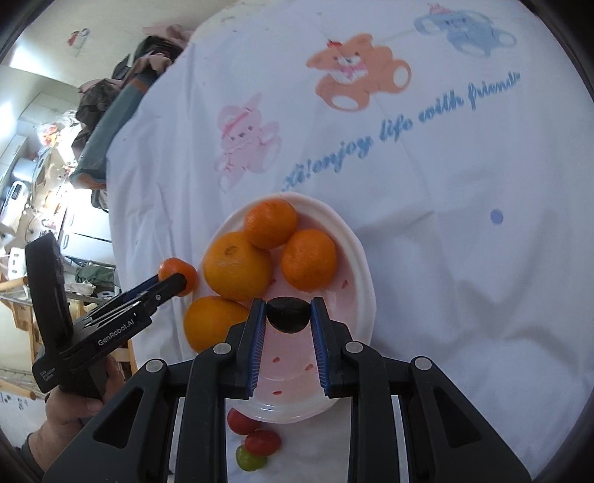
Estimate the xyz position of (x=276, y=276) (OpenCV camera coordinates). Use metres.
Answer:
(-0.010, 0.027, 0.204)

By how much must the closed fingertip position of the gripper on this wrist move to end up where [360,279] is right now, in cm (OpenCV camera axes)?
(4.5, -1.6, 1.1)

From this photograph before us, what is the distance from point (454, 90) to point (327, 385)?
0.226 m

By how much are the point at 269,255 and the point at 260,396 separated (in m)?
0.127

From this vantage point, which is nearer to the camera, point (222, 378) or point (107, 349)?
point (222, 378)

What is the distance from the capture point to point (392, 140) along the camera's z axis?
0.506ft

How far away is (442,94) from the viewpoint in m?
0.127

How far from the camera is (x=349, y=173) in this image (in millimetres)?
174

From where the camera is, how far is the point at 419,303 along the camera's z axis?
0.411 ft

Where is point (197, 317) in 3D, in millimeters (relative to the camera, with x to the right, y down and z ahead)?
(-78, 61, 179)

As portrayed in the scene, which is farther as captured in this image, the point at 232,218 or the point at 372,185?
the point at 232,218

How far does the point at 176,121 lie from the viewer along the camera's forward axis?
1.261ft

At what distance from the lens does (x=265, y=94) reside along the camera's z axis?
0.259 meters

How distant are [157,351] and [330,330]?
0.293 m

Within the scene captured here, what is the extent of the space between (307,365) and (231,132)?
0.980ft

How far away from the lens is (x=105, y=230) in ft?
6.309

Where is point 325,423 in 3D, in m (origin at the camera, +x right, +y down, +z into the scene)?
(0.029, 0.135, 0.135)

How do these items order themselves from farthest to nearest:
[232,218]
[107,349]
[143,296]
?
1. [232,218]
2. [143,296]
3. [107,349]

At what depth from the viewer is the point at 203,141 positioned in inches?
12.53

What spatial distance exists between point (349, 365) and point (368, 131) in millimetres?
177

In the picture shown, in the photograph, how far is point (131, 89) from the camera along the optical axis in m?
0.502

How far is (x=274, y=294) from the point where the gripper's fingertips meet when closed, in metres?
0.078

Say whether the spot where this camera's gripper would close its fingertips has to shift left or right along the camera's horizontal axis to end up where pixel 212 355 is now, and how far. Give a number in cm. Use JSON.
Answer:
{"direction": "left", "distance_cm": 2.7}

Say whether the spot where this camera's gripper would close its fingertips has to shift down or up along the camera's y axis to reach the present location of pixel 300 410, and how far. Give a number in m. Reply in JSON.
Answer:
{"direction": "down", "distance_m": 0.083}

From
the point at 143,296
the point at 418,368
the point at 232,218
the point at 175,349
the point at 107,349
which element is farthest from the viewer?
the point at 175,349

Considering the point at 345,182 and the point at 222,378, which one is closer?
the point at 222,378

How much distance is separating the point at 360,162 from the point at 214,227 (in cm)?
18.3
